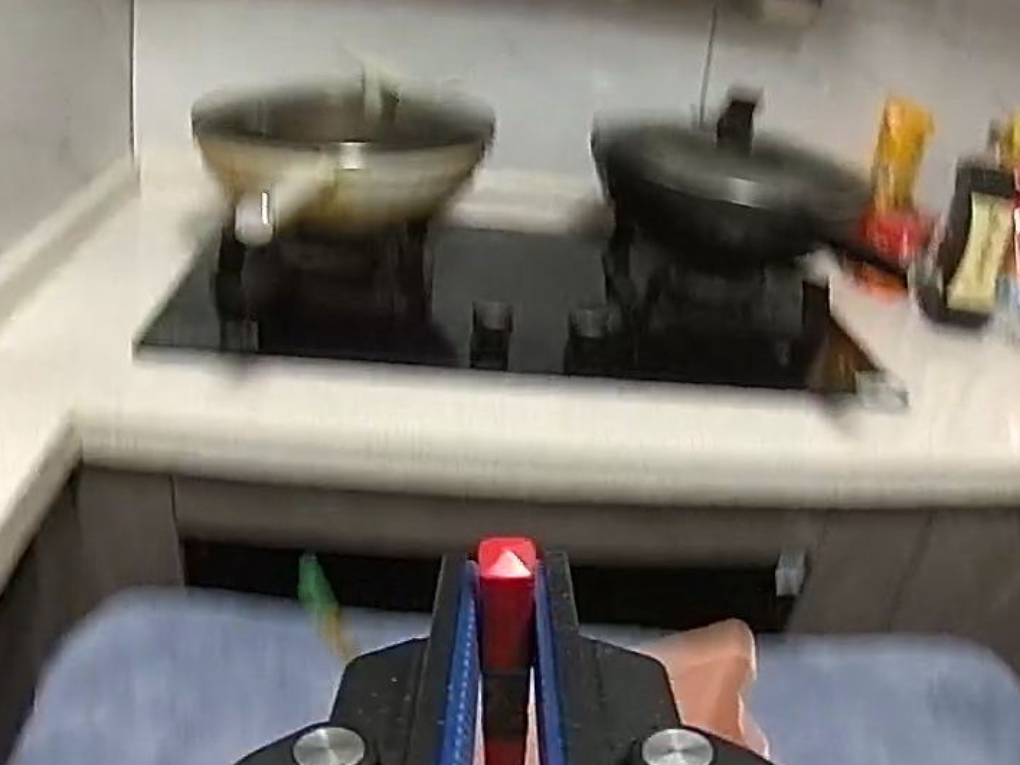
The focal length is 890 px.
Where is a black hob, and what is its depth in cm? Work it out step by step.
Position in the image: (673, 319)
Edge pixels: (183, 277), (836, 322)
Size in pixels = √((836 − 183)² + (322 − 277)²) = 655 px
Real size ≈ 71.6 cm
Distance from the camera = focal length × real size ÷ size in pixels = 890 × 71.6 ÷ 655 = 97.3 cm
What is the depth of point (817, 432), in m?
0.773
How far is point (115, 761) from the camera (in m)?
0.440
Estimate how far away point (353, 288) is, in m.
0.927
